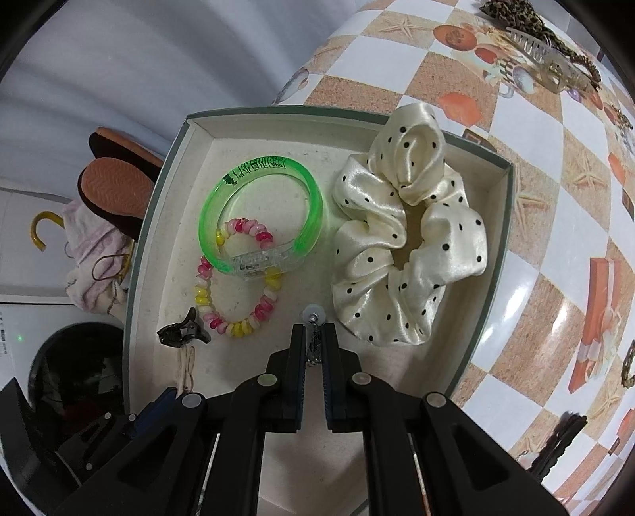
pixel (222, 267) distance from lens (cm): 12.8
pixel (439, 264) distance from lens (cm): 7.7
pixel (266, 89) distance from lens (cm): 33.8
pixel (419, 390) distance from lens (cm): 10.8
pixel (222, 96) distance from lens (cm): 34.8
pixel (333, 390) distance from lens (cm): 7.1
